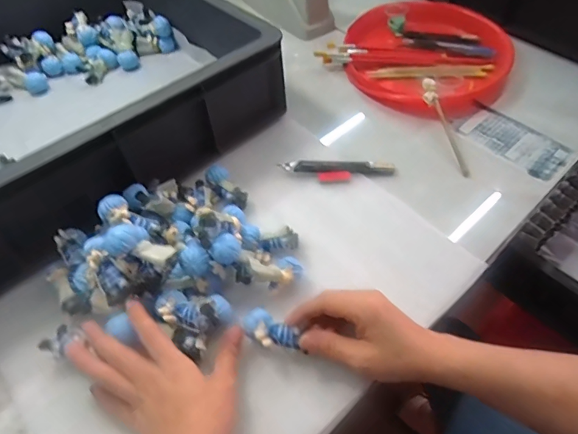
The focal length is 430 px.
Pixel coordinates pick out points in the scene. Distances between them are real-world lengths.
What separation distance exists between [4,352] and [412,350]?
0.37 m

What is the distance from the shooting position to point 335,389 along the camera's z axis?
37.3 cm

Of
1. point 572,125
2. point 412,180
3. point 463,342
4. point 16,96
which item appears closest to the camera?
point 463,342

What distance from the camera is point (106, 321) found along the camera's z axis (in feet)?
1.30

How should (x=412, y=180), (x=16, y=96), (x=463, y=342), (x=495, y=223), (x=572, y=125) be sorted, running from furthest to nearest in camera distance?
(x=16, y=96) > (x=572, y=125) > (x=412, y=180) > (x=495, y=223) > (x=463, y=342)

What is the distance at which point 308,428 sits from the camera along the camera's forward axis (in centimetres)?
35.7

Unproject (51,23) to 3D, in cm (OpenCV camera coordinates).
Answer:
(-41.7, -34.2, 78.5)

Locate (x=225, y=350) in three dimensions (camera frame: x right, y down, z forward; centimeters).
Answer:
(-5.3, 11.4, 37.8)

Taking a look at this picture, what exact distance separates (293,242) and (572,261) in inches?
19.90

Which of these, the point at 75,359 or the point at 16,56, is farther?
the point at 16,56

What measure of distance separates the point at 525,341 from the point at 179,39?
2.511 feet

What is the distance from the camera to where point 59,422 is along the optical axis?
14.65 inches

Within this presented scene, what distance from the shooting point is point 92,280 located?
40.6 centimetres

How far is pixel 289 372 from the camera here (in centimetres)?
38.3

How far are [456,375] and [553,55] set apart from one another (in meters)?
0.58

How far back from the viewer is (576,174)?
0.75 meters

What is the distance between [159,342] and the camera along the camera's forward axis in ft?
1.20

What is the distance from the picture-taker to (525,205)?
1.576ft

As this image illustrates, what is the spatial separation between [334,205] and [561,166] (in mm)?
292

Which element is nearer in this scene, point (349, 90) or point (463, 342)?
point (463, 342)

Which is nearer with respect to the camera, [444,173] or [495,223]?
[495,223]

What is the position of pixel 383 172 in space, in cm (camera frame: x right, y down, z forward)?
(11.7, -5.4, 52.5)

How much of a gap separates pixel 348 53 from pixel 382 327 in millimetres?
460
